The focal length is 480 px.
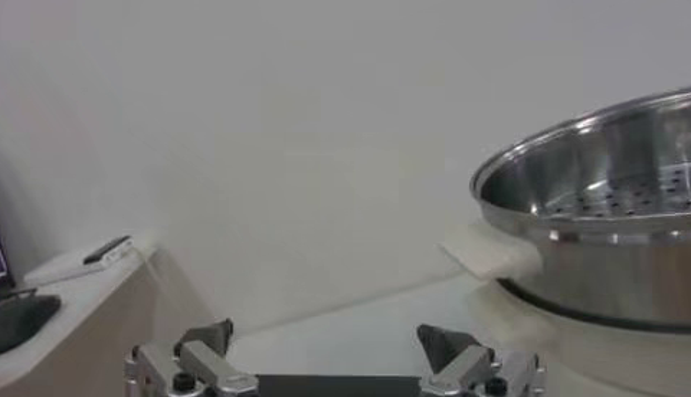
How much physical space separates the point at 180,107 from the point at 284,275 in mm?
307

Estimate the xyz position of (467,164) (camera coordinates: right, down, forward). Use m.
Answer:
(0.174, -0.048, 0.700)

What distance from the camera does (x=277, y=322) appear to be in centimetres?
77.7

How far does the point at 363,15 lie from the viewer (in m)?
0.654

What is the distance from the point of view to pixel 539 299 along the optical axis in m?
0.342

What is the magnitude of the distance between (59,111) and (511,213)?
68.6 centimetres

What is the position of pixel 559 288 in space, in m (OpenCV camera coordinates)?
(0.141, 0.060, 0.323)

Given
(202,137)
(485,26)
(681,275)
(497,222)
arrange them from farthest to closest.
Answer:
(202,137) > (485,26) > (497,222) > (681,275)

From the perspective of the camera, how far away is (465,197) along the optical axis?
2.339 ft

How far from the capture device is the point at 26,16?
67.3 centimetres

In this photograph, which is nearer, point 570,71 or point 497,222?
point 497,222

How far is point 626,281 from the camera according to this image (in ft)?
0.945

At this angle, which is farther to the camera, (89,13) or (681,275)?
(89,13)

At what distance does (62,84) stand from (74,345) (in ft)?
1.501

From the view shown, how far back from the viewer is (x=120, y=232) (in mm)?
753

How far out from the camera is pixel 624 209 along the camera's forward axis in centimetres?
44.1

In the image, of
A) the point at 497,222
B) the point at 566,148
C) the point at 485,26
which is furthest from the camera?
the point at 485,26

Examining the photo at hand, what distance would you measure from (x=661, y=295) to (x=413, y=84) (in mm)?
458

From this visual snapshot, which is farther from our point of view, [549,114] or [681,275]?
[549,114]

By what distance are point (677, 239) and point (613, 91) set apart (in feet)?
1.496

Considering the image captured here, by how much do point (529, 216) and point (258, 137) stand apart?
468 mm

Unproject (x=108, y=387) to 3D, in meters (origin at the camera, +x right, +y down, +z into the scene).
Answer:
(-0.437, 0.349, 0.827)

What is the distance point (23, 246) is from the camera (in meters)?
0.765
